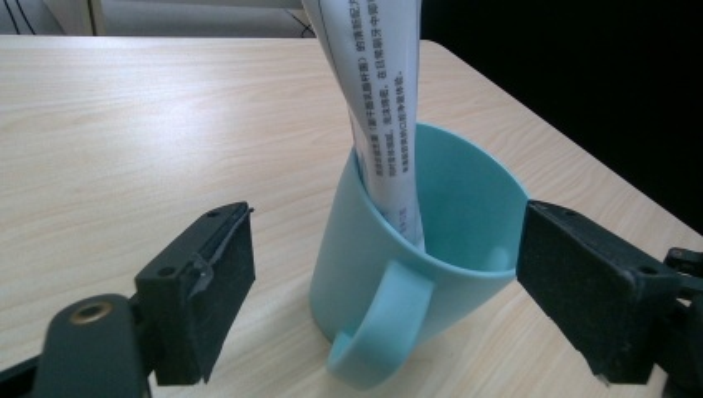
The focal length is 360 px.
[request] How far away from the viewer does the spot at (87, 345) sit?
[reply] 5.3 cm
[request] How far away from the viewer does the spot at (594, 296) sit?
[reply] 7.0 cm
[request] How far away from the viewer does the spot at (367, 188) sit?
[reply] 12.3 cm
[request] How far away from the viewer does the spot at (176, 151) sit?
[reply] 24.8 cm
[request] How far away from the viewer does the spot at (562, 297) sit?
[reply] 7.9 cm
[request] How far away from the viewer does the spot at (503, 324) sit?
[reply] 23.8 cm
